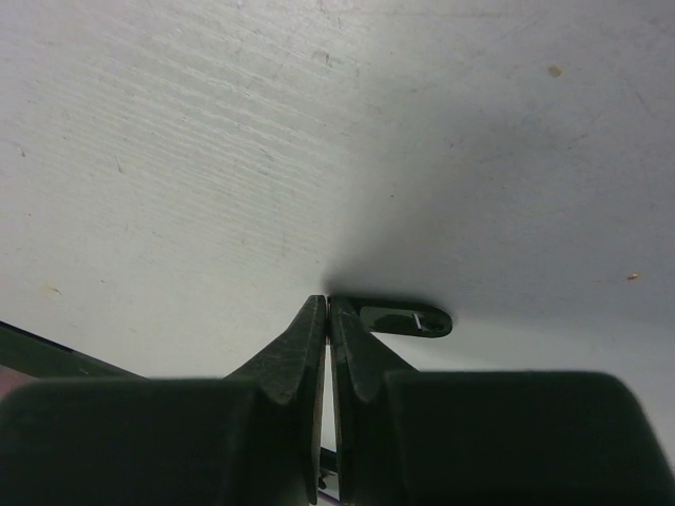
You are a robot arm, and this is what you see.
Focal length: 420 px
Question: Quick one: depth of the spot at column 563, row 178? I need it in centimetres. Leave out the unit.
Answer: 9

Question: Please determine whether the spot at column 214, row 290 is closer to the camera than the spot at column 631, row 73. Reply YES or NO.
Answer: NO.

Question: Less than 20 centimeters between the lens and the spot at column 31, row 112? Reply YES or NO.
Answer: YES.

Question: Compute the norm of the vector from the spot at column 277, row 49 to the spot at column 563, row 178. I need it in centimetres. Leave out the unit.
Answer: 7

